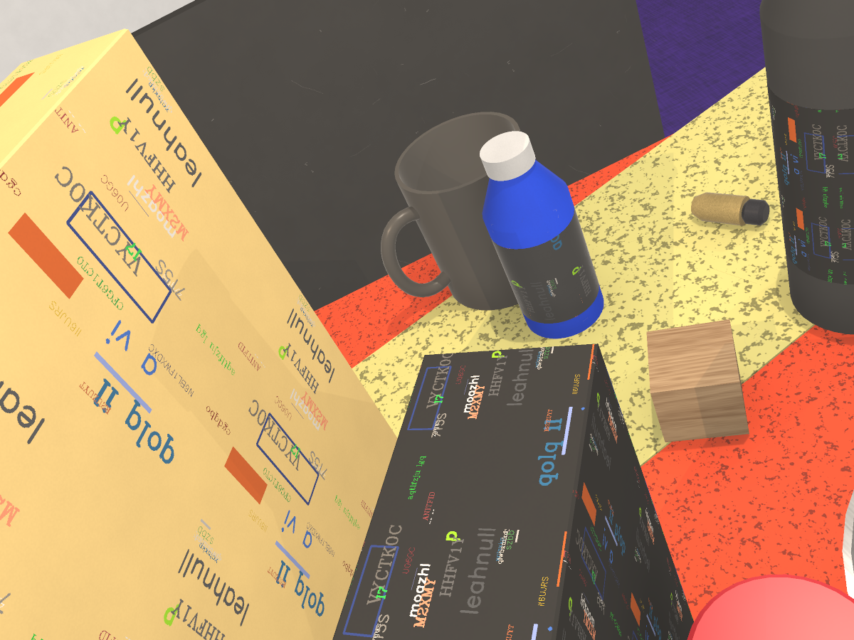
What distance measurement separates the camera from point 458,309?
0.59 meters

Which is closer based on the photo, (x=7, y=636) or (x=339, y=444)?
(x=7, y=636)

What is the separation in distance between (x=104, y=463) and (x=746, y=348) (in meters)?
0.37

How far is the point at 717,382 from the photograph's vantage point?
0.41 m

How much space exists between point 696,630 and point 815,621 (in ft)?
0.11

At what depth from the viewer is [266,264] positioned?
13.67 inches

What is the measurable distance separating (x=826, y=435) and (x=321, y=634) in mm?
274

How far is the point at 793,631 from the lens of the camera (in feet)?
0.78

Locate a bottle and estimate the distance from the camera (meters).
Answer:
(539, 240), 0.480 meters

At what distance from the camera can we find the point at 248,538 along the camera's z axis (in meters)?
0.32

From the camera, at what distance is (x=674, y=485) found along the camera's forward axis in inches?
17.03

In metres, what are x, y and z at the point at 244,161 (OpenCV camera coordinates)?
(-0.211, -0.184, 0.933)

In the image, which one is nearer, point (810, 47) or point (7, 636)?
point (7, 636)

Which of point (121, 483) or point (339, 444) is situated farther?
point (339, 444)

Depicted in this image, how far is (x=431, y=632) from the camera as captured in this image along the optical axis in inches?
7.59

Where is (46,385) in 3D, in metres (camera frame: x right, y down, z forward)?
(-0.112, 0.019, 0.238)

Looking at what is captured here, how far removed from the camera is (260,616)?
31.7 centimetres

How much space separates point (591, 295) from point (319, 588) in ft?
0.87
